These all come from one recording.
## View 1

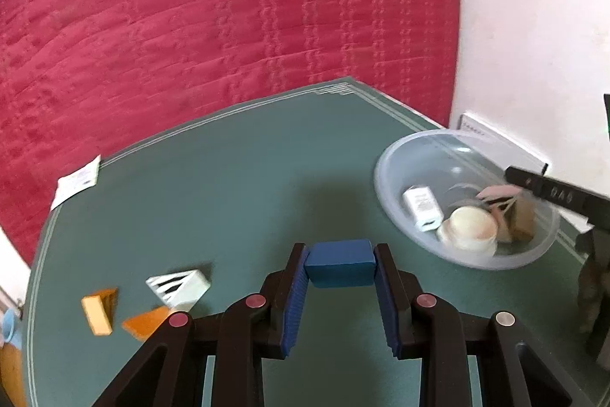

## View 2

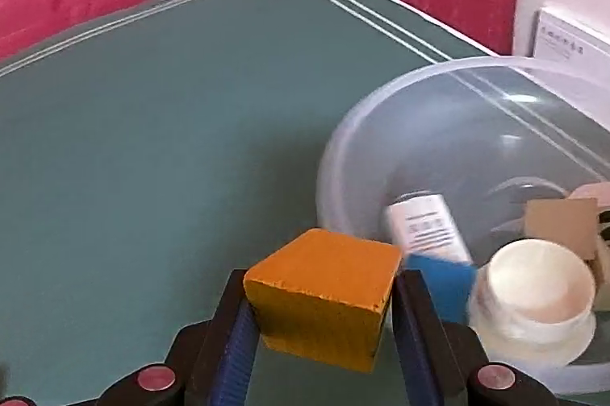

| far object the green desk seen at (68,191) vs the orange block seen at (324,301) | The green desk |
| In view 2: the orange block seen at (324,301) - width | 3.1cm |
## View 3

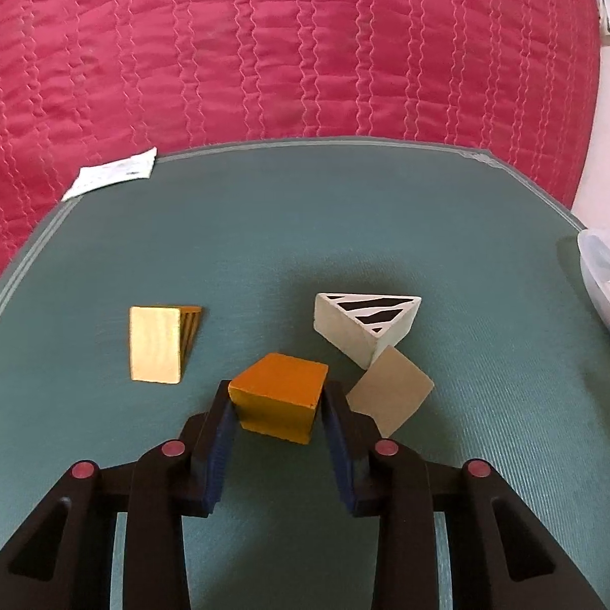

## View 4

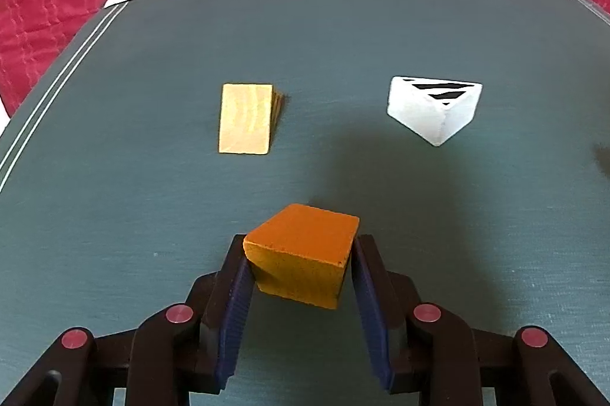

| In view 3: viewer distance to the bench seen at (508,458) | 11.5cm |
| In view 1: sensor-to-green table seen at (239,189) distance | 32.2cm |
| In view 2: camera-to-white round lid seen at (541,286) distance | 19.6cm |
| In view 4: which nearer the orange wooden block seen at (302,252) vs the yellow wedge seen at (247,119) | The orange wooden block |
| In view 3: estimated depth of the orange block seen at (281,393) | 10.2cm |
